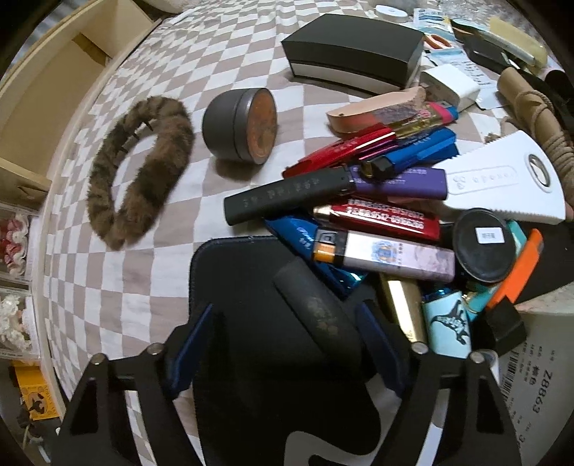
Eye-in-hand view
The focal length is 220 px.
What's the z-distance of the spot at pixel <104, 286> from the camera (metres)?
0.156 m
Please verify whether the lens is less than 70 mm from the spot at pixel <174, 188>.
no
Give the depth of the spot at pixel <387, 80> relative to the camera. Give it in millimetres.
122 mm
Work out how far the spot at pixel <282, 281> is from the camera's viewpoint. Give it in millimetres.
117 mm
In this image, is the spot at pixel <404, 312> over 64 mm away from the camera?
yes
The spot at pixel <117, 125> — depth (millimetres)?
168 mm
